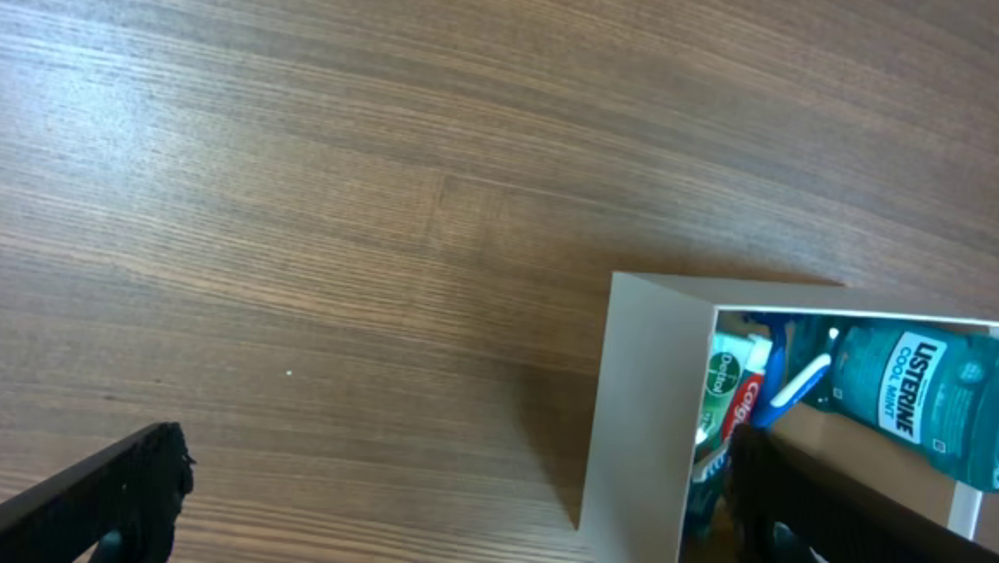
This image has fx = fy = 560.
Along the approach direction, how far is the teal bottle past the fingertips in cm? Tell me briefly. Around 17.1 centimeters forward.
You're trying to reach the teal bottle. Move left or right? Tell me briefly. Right, no doubt.
